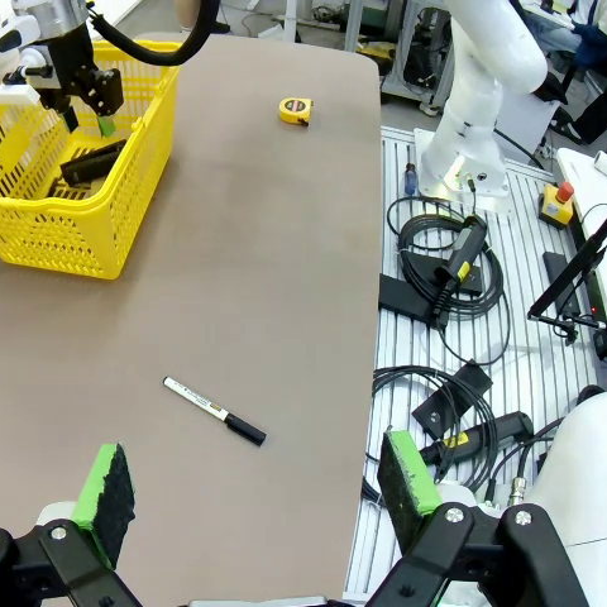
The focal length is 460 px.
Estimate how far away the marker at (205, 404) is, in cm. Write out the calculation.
Physical size ≈ 13.8 cm
Edge pixels: (164, 379), (264, 441)
Size in pixels = √((264 - 164)² + (441 - 379)²) = 118 px
Depth = focal length × physical size / size in pixels = 460 × 13.8 / 118 = 53.8 cm
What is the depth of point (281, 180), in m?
0.712
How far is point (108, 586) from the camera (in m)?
0.075
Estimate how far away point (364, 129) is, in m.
0.791
